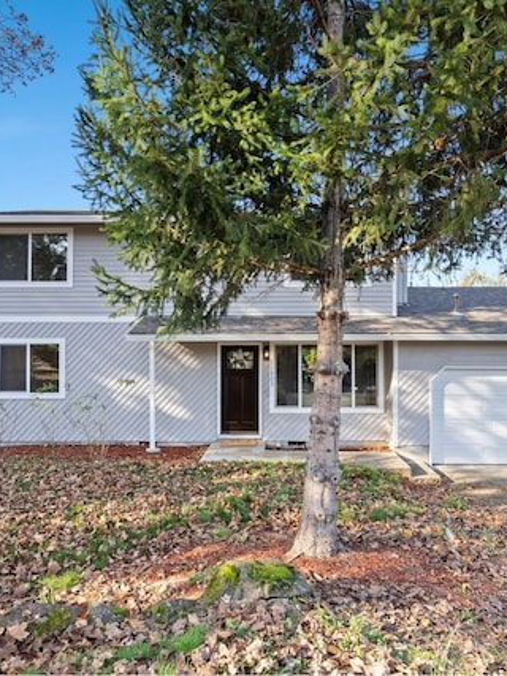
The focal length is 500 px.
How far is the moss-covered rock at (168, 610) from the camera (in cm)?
349.5
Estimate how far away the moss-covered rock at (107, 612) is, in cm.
353.1
